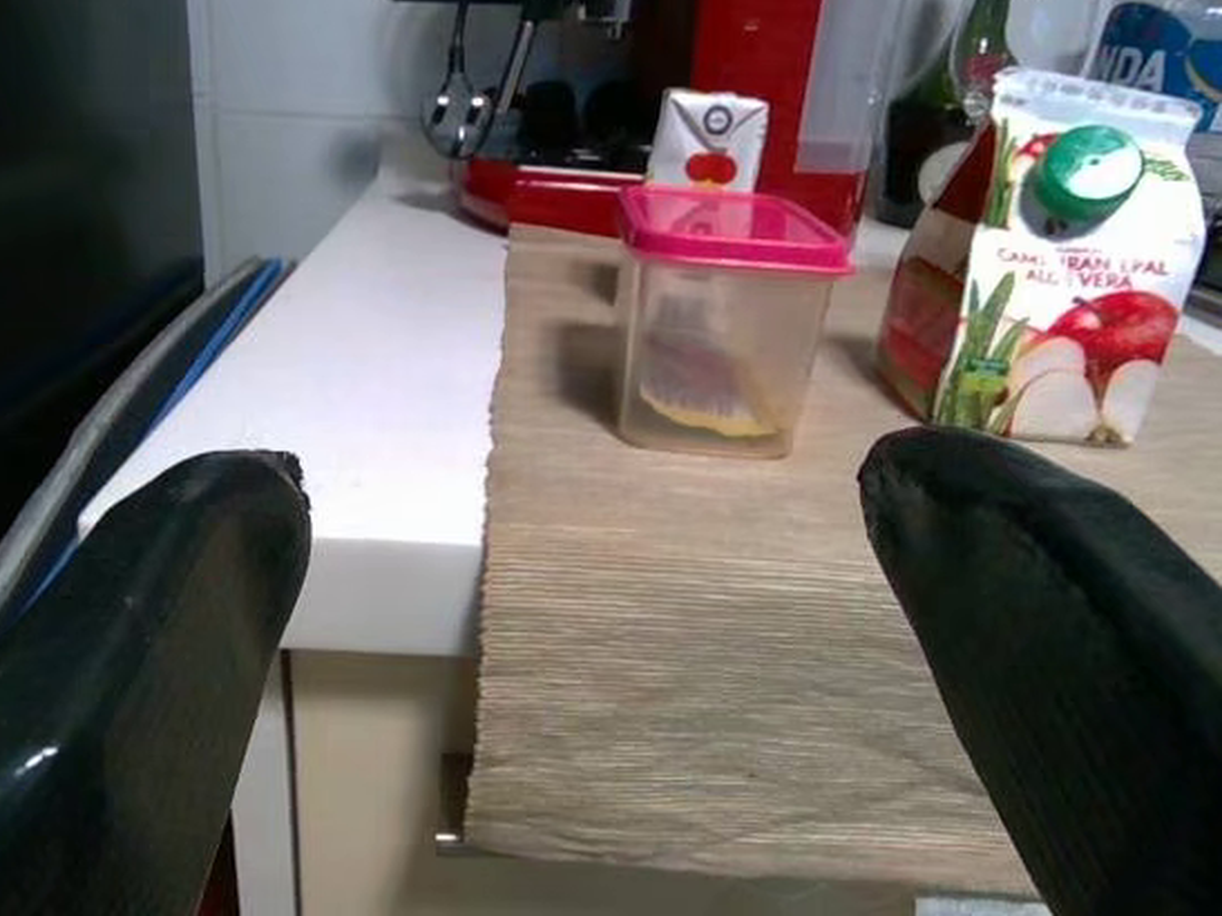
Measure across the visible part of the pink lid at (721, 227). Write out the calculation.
Physical size: about 6.4 cm
Edge pixels: (622, 219), (845, 239)
Apparent size = sqrt((845 - 622)^2 + (239 - 219)^2) = 224 px
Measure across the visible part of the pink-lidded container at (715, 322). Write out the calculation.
Physical size: about 5.7 cm
Edge pixels: (622, 317), (821, 328)
Apparent size = sqrt((821 - 622)^2 + (328 - 317)^2) = 199 px
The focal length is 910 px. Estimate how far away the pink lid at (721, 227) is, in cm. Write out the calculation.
Depth = focal length * physical size / apparent size = 910 * 6.4 / 224 = 26.0 cm
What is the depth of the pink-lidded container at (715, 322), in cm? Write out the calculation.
Depth = focal length * physical size / apparent size = 910 * 5.7 / 199 = 26.1 cm
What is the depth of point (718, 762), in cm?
22.9
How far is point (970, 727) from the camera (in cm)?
8.2
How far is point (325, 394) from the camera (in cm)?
30.5
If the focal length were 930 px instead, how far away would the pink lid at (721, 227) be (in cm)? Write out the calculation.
Depth = focal length * physical size / apparent size = 930 * 6.4 / 224 = 26.6 cm
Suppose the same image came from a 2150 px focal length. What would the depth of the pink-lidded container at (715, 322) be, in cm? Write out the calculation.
Depth = focal length * physical size / apparent size = 2150 * 5.7 / 199 = 61.6 cm
